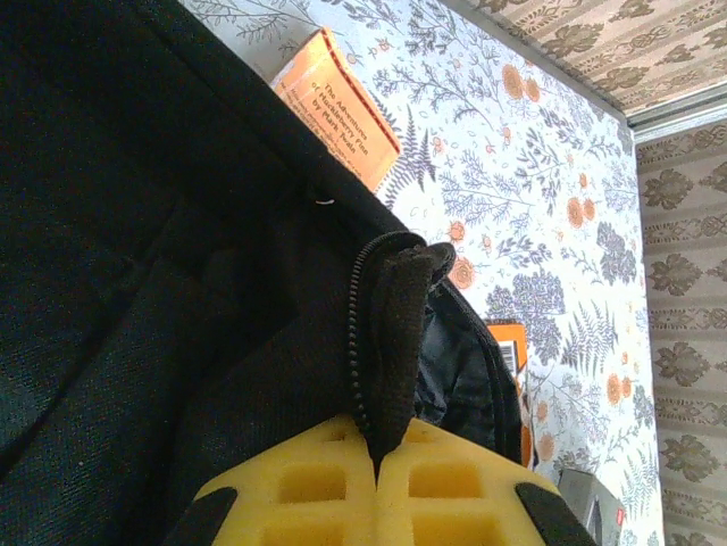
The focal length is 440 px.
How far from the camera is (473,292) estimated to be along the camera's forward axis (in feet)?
1.362

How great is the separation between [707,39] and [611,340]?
39.7 centimetres

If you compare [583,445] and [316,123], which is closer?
[316,123]

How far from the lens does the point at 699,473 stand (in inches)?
25.78

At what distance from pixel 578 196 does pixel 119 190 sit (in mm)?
534

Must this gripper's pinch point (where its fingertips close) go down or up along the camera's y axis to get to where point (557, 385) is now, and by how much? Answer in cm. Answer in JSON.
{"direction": "down", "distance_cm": 9.0}

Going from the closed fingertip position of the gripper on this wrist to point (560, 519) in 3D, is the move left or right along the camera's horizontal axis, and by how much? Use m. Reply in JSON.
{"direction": "right", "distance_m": 0.023}

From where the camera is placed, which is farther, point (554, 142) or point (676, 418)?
point (676, 418)

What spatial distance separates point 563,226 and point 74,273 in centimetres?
50.6

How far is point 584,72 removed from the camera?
61.9 cm

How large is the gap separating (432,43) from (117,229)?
33.6cm

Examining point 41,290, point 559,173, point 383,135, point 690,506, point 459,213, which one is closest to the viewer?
point 41,290

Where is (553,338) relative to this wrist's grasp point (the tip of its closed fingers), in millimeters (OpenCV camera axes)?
(209, 39, 404)

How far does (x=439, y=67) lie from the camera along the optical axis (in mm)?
416

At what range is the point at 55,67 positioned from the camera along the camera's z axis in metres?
0.186

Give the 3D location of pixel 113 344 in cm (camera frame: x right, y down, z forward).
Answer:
(-10.4, 2.9, 18.0)

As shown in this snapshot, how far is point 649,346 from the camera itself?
664 mm

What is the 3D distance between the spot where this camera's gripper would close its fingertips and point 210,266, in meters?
0.152

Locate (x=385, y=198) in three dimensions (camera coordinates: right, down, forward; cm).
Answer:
(1.5, -6.0, 35.7)

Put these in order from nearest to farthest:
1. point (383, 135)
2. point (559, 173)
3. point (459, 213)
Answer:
point (383, 135)
point (459, 213)
point (559, 173)

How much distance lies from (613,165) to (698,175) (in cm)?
16.3

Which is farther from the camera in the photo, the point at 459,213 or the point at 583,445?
the point at 583,445

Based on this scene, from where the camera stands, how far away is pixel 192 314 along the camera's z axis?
0.203m

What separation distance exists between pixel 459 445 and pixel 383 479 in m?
0.017

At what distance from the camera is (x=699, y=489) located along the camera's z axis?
65.3 cm

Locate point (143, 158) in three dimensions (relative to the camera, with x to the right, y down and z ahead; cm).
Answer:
(-10.6, -5.4, 20.8)

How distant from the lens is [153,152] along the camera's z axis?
206mm
